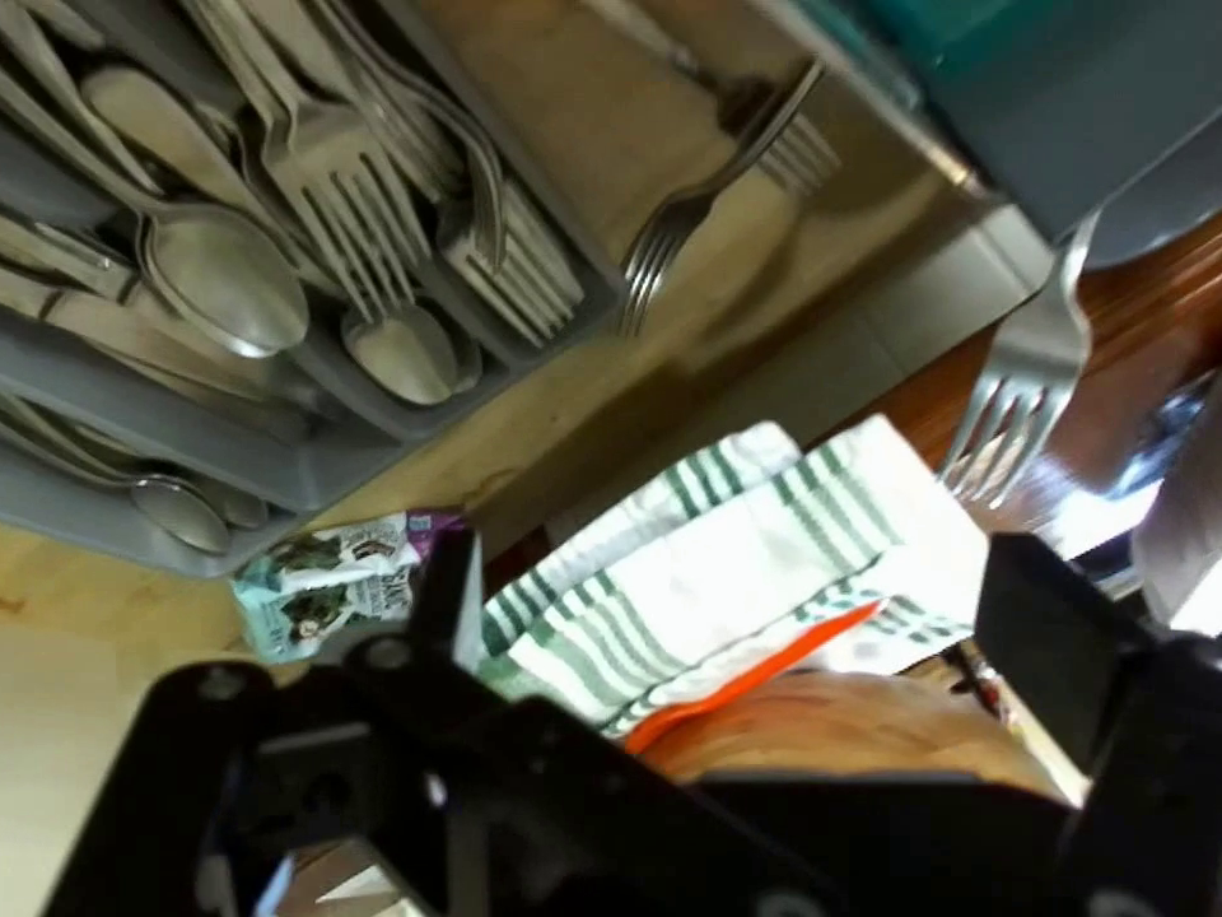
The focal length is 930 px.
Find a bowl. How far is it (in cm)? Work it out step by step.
Position in the image: (862, 726)
Opposite edges: (681, 724), (1021, 739)
Apparent size = √((1021 − 681)² + (739 − 724)²) = 340 px
Real size ≈ 16.5 cm
Depth = focal length × real size / apparent size = 930 × 16.5 / 340 = 45.1 cm
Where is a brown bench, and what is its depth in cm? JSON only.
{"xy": [1206, 273], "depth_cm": 34.3}
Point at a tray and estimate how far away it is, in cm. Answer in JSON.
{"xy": [327, 469], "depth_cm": 44.8}
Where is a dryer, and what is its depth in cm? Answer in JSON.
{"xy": [1066, 121], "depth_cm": 27.6}
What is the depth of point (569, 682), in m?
0.45
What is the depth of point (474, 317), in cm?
39.3
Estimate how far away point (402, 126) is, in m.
0.33
